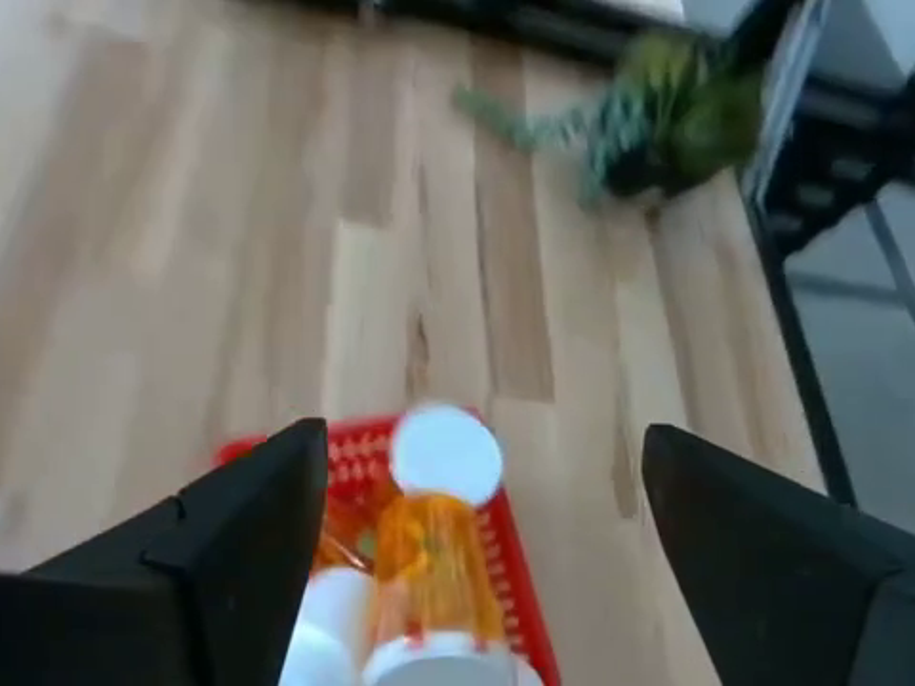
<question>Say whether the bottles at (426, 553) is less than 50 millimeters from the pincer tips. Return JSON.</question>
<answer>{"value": false}</answer>
